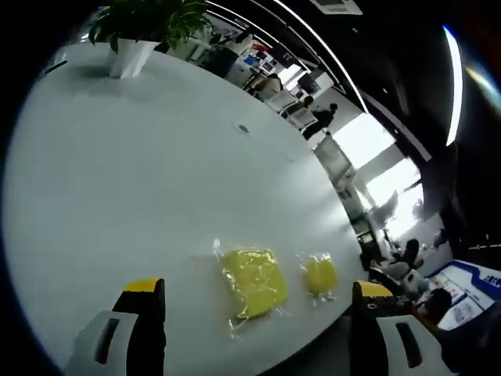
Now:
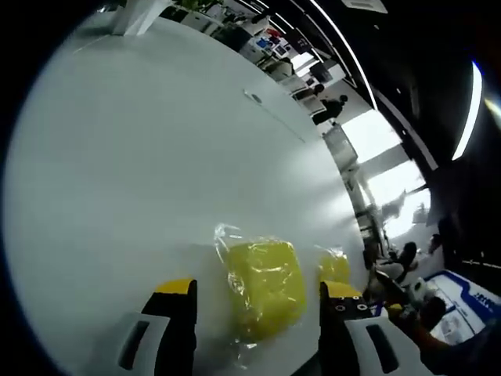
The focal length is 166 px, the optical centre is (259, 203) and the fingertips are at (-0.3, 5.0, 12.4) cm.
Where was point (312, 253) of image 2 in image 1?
[298, 258]
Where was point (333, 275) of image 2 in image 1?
[319, 276]
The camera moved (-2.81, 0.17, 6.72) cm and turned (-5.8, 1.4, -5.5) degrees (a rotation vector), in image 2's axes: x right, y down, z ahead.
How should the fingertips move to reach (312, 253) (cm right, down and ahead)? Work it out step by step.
In image 1: (298, 258)
Lens distortion: small
Without the rotation = (298, 258) rotated by (5.8, -1.4, 5.5) degrees = (288, 243)
Parallax in x = 288 - 312 = -24 px
Pixels from centre = 288 - 259 = 29 px
Depth = (focal length * move right - pixels from centre * move ahead) / parallax = (166 * (-2.81) - 29 * 6.72) / (-24) = (-466.46 - 194.88) / (-24) = -661.34 / (-24) = 27.6 cm
Right of the camera: about 9.5 cm
Down from the camera: about 8.8 cm
From the fingertips = (right, down, depth) - fingertips = (9.5, 8.8, 27.6) - (-0.3, 5.0, 12.4) = (9.8, 3.8, 15.2) cm
Is that point where the fingertips would close? no
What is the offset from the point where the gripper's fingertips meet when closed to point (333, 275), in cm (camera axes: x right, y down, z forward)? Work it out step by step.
In image 1: (319, 276)
Lens distortion: too large to triangulate
Depth by eye: about 24.4 cm
Right of the camera: about 12.8 cm
Down from the camera: about 12.2 cm
From the fingertips = (right, down, depth) - fingertips = (12.8, 12.2, 24.4) - (-0.3, 5.0, 12.4) = (13.1, 7.2, 12.0) cm
Is that point where the fingertips would close? no
